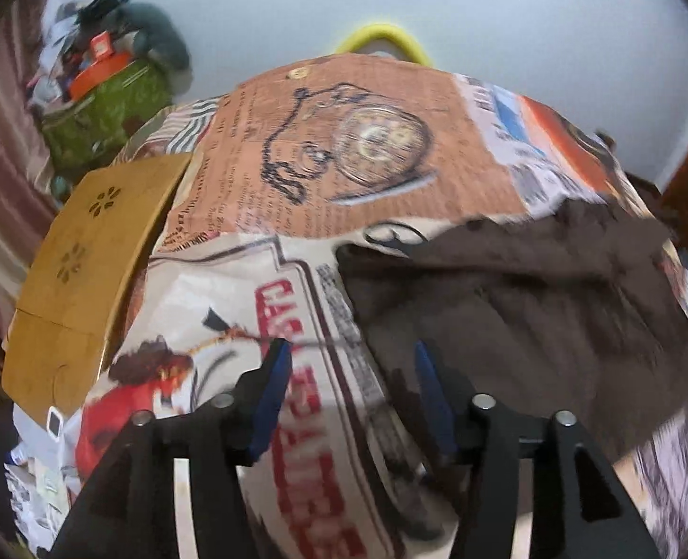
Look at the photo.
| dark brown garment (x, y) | (x=533, y=299) |
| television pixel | television not found |
